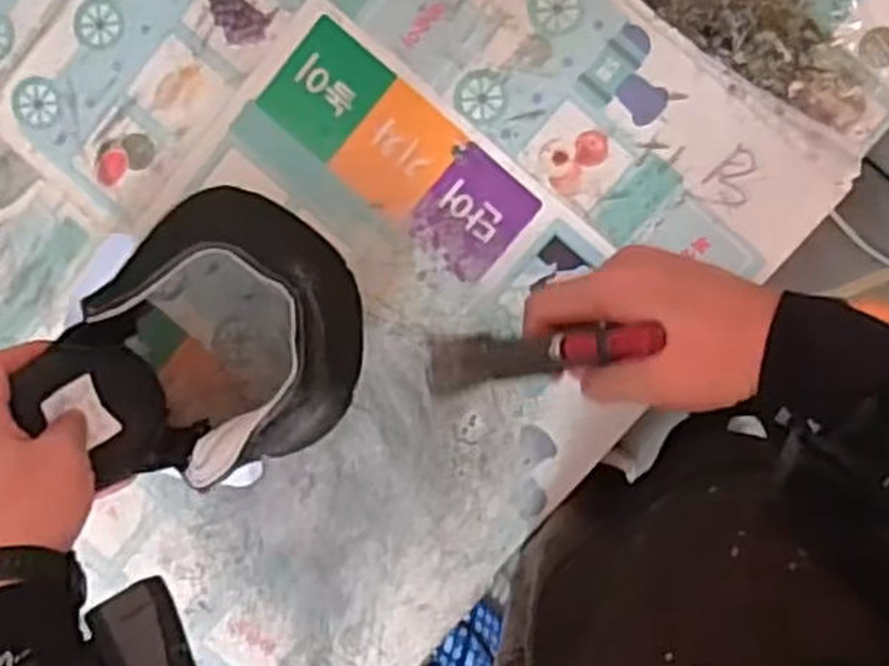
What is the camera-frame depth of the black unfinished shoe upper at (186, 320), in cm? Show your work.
Opposite edges: (332, 244), (97, 488)
Physical span across the view ≈ 21.3 cm
Span in the image = √((332 - 97)² + (488 - 244)²) = 339 px
Focal length ≈ 900 px
Distance from the camera = focal length × physical span / span in the image = 900 × 21.3 / 339 = 56.5 cm
